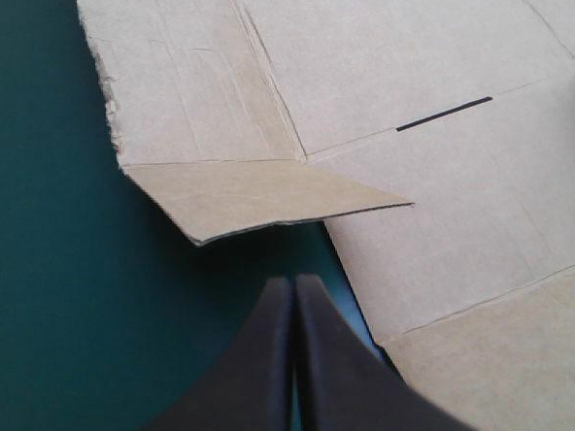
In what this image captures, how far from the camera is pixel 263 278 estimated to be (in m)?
0.235

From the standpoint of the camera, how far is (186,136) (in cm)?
25.8

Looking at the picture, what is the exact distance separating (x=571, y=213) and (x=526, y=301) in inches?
2.08

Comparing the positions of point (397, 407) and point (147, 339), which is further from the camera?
point (147, 339)

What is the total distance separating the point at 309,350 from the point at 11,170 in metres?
0.232

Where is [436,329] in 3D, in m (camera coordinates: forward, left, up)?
(0.225, -0.068, -0.052)

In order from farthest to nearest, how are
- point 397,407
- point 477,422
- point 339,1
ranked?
point 339,1
point 477,422
point 397,407

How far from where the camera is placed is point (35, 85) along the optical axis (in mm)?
275

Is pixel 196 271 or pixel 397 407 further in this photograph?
pixel 196 271

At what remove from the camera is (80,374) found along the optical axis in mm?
221

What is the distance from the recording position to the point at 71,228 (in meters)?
0.244

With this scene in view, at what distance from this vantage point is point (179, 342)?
0.738ft

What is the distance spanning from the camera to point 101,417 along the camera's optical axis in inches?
8.46

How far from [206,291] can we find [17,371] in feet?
0.292

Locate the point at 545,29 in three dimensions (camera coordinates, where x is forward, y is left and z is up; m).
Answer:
(0.279, -0.151, 0.109)

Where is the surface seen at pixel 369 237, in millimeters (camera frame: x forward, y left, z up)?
(241, -41, -11)

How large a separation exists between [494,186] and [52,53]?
0.859 feet

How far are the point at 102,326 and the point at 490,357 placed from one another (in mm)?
176

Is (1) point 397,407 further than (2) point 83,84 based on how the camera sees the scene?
No

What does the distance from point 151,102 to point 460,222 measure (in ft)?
0.581

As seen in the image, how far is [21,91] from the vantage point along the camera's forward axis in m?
0.274

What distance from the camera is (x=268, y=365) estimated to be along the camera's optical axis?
8.0cm

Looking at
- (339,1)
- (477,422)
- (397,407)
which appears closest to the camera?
(397,407)
